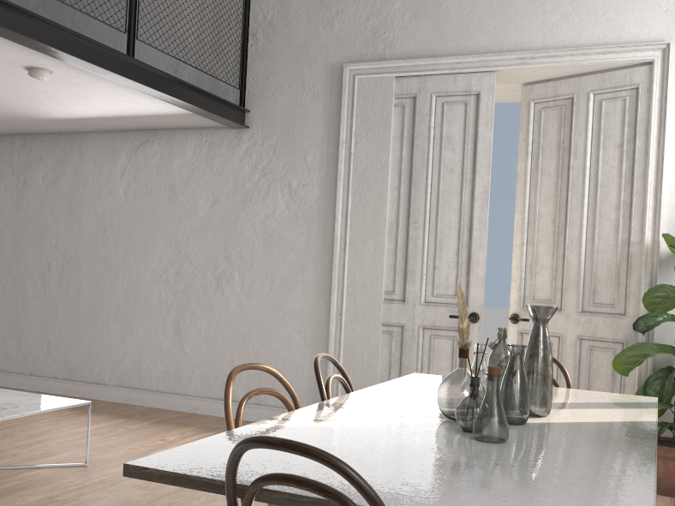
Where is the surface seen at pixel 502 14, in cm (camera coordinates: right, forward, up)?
(121, 566, 175)

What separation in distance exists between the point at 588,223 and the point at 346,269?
185 centimetres

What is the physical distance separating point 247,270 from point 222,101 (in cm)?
140

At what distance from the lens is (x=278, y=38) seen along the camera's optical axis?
638cm

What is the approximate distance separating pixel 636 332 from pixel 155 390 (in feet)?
13.2

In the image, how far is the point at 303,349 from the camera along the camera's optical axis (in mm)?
6143

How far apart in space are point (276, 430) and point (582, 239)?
3960mm

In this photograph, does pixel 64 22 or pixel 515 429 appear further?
pixel 64 22

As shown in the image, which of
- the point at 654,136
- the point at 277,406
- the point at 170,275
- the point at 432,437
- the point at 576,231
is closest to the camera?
the point at 432,437

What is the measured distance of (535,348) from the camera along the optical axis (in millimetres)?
2607

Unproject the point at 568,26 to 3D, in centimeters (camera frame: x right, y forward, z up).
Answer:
(164, 547, 161)

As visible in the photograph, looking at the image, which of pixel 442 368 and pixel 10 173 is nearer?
pixel 442 368

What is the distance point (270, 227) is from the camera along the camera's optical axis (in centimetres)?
632

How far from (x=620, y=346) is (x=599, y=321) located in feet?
0.74

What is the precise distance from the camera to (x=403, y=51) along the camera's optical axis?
594cm

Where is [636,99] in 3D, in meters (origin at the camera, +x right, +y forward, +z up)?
(2.07, 5.33, 1.06)

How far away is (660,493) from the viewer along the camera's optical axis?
461 cm

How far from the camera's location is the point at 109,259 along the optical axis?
22.8ft

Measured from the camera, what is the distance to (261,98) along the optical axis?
6.42 meters

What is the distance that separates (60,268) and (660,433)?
536 cm

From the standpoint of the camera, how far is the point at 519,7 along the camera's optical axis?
5614 millimetres

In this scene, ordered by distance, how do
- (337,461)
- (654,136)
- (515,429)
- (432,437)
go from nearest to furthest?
(337,461) → (432,437) → (515,429) → (654,136)

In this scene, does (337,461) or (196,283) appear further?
(196,283)
